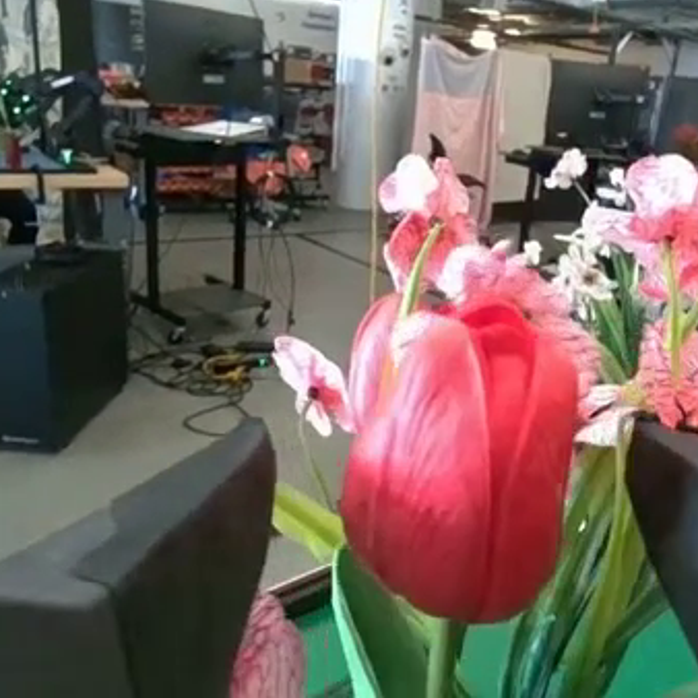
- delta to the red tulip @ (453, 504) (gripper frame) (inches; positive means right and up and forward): [-0.1, -0.2, -0.4]
